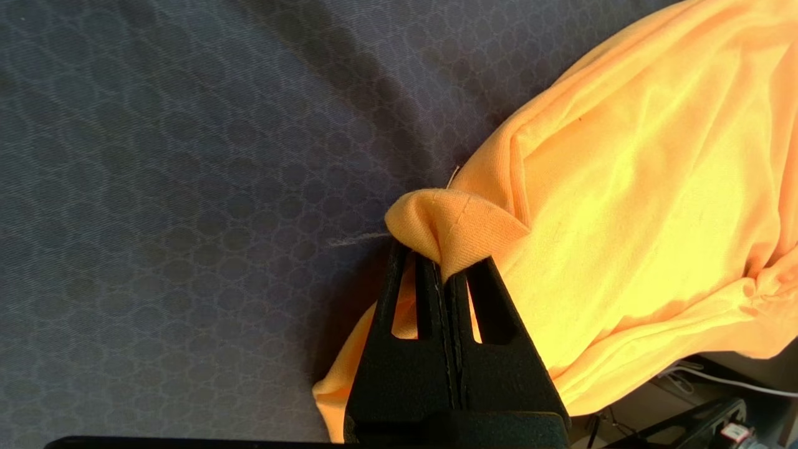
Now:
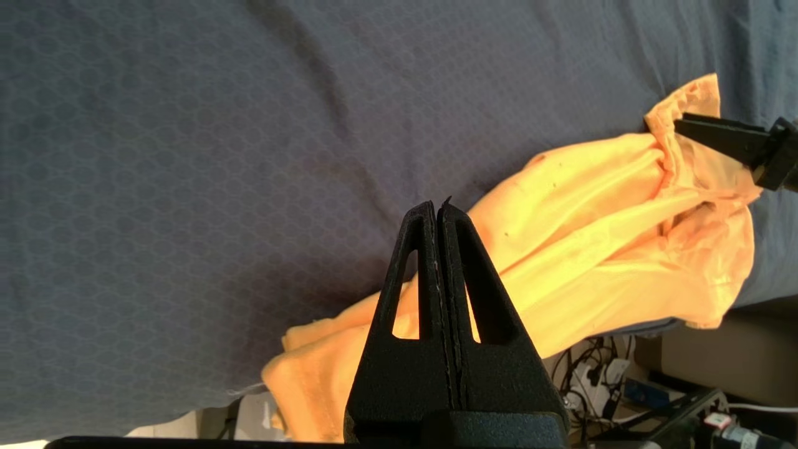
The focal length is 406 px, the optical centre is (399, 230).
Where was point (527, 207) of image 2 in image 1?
[629, 284]
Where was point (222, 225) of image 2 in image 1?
[258, 364]
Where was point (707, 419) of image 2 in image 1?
[724, 430]
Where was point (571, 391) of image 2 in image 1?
hidden
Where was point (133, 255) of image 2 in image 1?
[134, 417]
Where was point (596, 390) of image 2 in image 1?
hidden
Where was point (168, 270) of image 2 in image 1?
[183, 424]
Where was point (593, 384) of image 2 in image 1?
hidden
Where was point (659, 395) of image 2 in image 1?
hidden
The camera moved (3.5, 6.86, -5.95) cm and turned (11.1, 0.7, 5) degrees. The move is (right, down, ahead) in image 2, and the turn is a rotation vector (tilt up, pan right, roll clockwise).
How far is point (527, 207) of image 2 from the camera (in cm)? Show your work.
Match in image 1: (629, 284)
Lens distortion: small
Corrected for the turn = (629, 284) rotated by (-11.1, -0.7, -5) degrees = (639, 345)
Shift in y = 345 − 207 = 138 px
Pixels from centre = 345 − 230 = 115 px
Depth = (focal length × move down − pixels from centre × move ahead) / shift = (406 × 6.86 − 115 × (-5.95)) / 138 = (2785.16 − (-684.25)) / 138 = 3469.41 / 138 = 25.1 cm
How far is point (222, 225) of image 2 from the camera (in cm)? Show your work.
Match in image 1: (258, 364)
Lens distortion: small
Corrected for the turn = (258, 364) rotated by (-11.1, -0.7, -5) degrees = (256, 473)
Shift in y = 473 − 225 = 248 px
Pixels from centre = 473 − 230 = 243 px
Depth = (focal length × move down − pixels from centre × move ahead) / shift = (406 × 6.86 − 243 × (-5.95)) / 248 = (2785.16 − (-1445.85)) / 248 = 4231.01 / 248 = 17.1 cm
